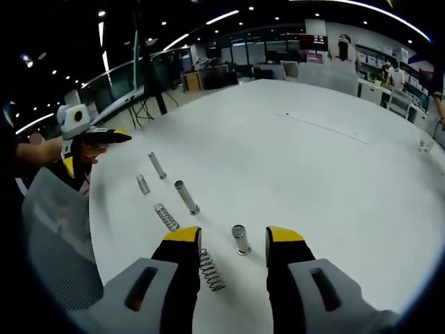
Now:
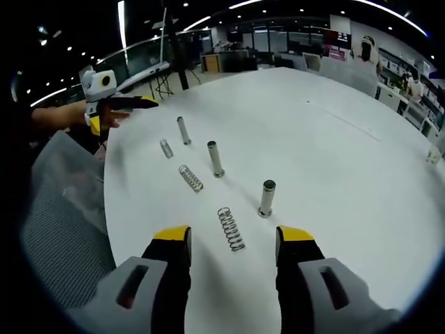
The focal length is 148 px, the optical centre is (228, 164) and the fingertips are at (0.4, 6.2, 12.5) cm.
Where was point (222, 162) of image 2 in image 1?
[194, 199]
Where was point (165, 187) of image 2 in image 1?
[143, 227]
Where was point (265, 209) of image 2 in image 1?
[243, 248]
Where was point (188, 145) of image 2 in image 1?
[164, 179]
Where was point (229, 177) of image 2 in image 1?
[204, 214]
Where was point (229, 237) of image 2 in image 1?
[208, 278]
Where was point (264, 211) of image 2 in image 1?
[242, 250]
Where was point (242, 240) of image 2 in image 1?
[221, 280]
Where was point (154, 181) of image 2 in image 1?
[133, 221]
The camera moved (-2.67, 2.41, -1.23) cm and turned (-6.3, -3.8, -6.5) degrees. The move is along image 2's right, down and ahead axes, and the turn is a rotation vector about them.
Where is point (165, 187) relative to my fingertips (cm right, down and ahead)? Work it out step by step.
In image 1: (143, 227)
Lens distortion: too large to triangulate
Depth by eye ≈ 21.4 cm
Right of the camera ≈ -9.9 cm
Down from the camera ≈ 3.5 cm
From the fingertips = (right, down, depth) - fingertips = (-9.9, 3.5, 21.4) - (0.4, 6.2, 12.5) = (-10.3, -2.7, 8.9) cm
Between the fingers? no
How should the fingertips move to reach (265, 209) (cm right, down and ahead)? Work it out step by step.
In image 1: (243, 248)
Lens distortion: too large to triangulate
Depth by eye ≈ 15.4 cm
Right of the camera ≈ 4.1 cm
Down from the camera ≈ 5.0 cm
From the fingertips = (right, down, depth) - fingertips = (4.1, 5.0, 15.4) - (0.4, 6.2, 12.5) = (3.7, -1.2, 2.9) cm
Between the fingers? no
